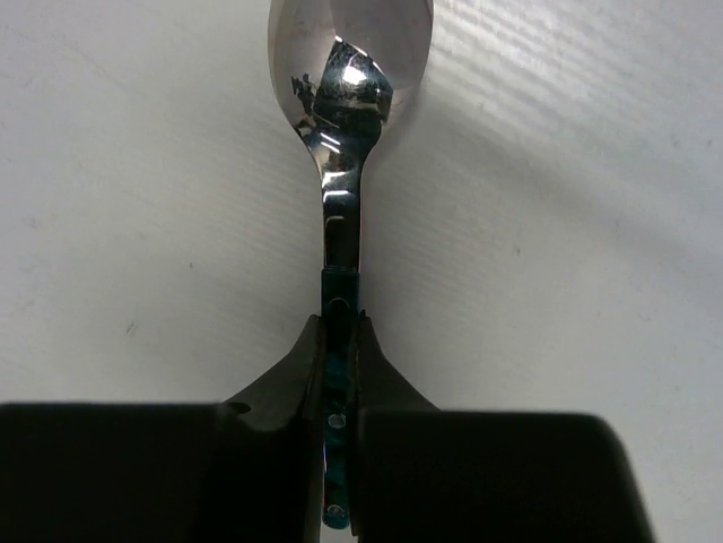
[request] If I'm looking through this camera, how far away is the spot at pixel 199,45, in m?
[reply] Roughly 0.126 m.
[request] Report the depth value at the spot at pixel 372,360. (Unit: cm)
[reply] Roughly 10.4 cm.
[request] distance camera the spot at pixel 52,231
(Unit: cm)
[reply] Roughly 15.2 cm.
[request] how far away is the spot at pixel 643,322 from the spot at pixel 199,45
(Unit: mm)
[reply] Roughly 163 mm.
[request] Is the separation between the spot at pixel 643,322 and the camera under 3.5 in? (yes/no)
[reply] No.
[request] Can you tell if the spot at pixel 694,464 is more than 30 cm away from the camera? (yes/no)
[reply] No.
